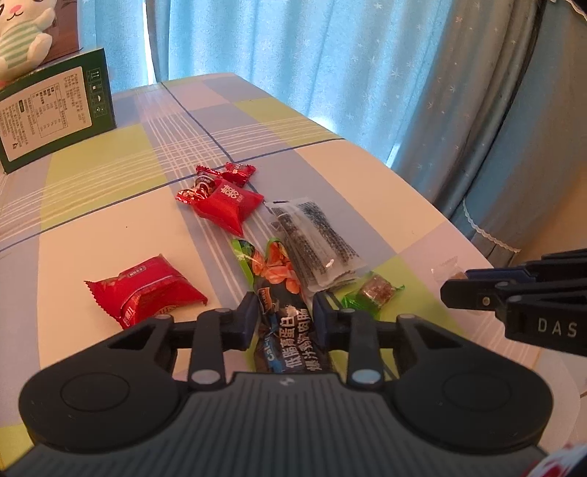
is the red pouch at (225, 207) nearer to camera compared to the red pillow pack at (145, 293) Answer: no
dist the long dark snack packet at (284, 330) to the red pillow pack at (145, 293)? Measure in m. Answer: 0.08 m
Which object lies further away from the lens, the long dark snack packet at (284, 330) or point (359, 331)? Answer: the long dark snack packet at (284, 330)
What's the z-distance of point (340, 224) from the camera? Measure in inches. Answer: 10 in
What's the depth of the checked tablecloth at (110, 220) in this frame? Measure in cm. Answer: 21 cm
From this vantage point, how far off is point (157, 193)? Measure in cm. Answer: 24 cm
